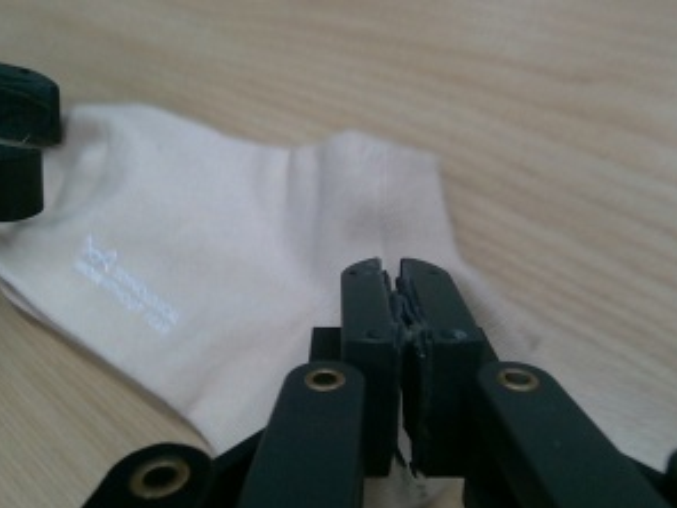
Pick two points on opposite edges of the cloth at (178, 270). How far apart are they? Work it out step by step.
True size ≈ 12.3 cm
Opposite edges: (33, 315), (440, 190)
Size in pixels = √((440 − 33)² + (315 − 190)²) = 426 px
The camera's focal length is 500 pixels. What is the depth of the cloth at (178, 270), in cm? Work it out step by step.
Depth = focal length × true size / size in pixels = 500 × 12.3 / 426 = 14.4 cm
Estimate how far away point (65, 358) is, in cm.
13.8
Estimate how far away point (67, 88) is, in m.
0.212
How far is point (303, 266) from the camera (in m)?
0.122
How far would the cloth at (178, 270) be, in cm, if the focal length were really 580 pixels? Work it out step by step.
Depth = focal length × true size / size in pixels = 580 × 12.3 / 426 = 16.7 cm
